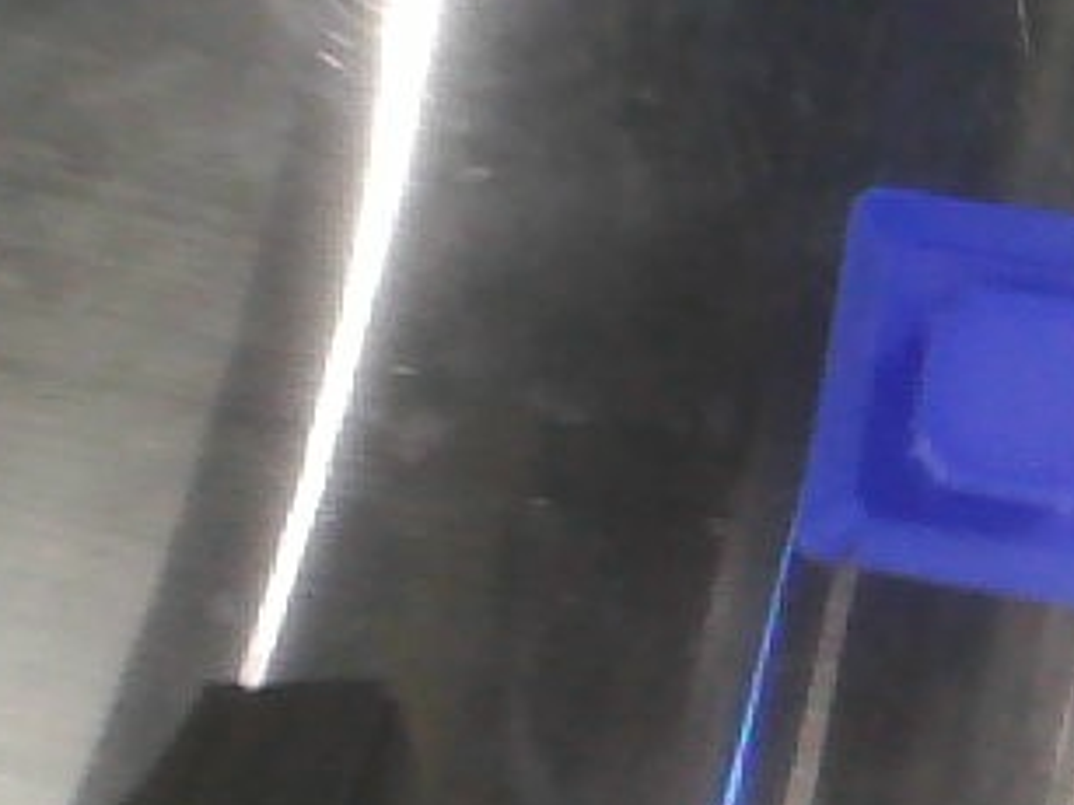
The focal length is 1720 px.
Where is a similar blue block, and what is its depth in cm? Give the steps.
Position in the image: (1019, 351)
Edge pixels: (982, 591), (1045, 214)
Size in pixels = sqrt((1045 - 982)^2 + (591 - 214)^2) = 382 px
Real size: about 4.6 cm
Depth = focal length * real size / size in pixels = 1720 * 4.6 / 382 = 20.7 cm
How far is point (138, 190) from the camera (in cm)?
27.6
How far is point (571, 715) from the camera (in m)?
0.268
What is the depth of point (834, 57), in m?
0.275
